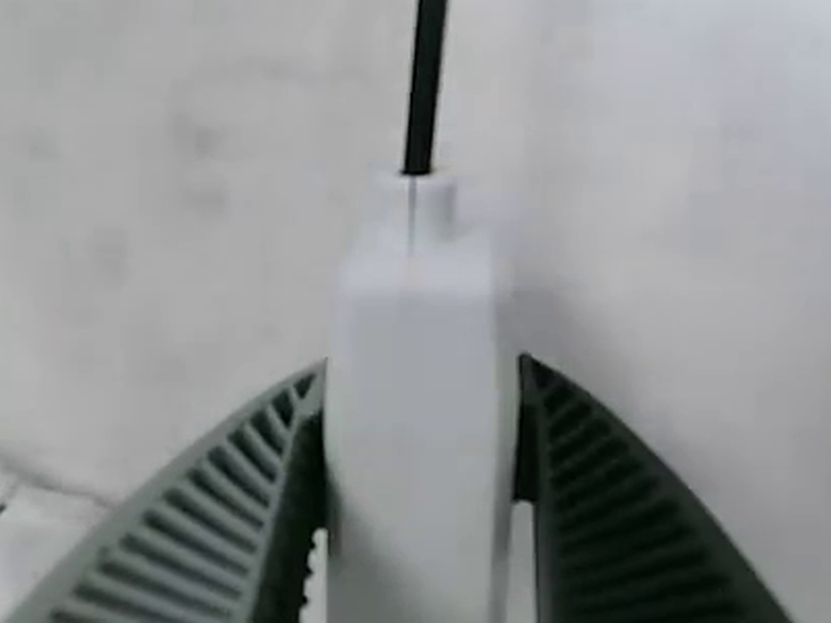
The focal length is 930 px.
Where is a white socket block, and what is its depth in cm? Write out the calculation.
Location: (421, 399)
Edge pixels: (327, 415), (516, 427)
Apparent size = √((516 − 327)² + (427 − 415)²) = 189 px
Actual size ≈ 2.2 cm
Depth = focal length × actual size ÷ apparent size = 930 × 2.2 ÷ 189 = 10.8 cm
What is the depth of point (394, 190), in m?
0.113
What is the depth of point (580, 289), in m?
0.144
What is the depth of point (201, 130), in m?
0.145
